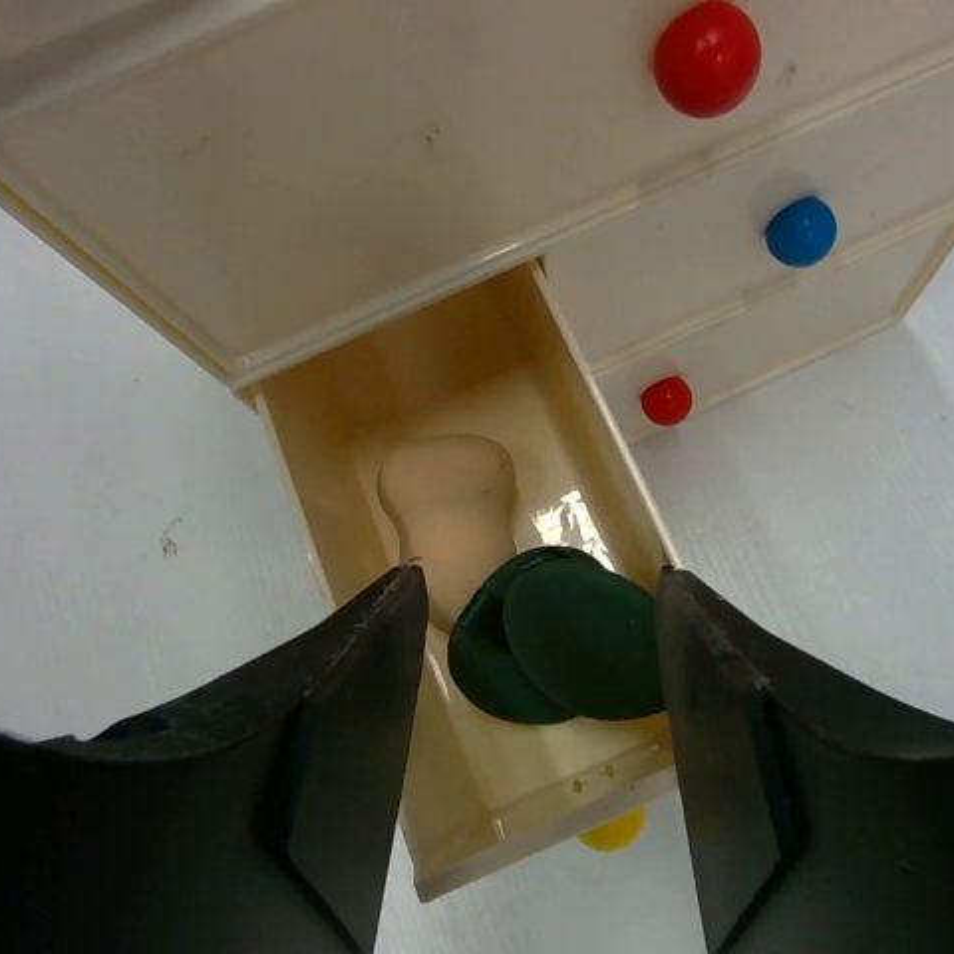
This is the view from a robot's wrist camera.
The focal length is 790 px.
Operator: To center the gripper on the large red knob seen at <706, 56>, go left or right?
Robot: Right
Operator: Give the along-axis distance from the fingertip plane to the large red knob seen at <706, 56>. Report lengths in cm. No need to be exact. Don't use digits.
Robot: Six centimetres
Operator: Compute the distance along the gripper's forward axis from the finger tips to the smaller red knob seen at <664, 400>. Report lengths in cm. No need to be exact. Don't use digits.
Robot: Twelve centimetres
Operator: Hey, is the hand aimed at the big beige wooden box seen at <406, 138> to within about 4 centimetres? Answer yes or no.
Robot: No
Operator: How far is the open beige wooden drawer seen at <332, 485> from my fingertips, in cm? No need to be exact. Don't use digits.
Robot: Eight centimetres
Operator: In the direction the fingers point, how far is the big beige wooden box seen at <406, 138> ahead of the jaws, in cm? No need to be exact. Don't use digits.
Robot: Five centimetres
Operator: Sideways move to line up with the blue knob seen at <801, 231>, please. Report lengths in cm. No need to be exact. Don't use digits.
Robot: Right by seven centimetres
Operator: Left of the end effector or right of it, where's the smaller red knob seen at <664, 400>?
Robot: Right
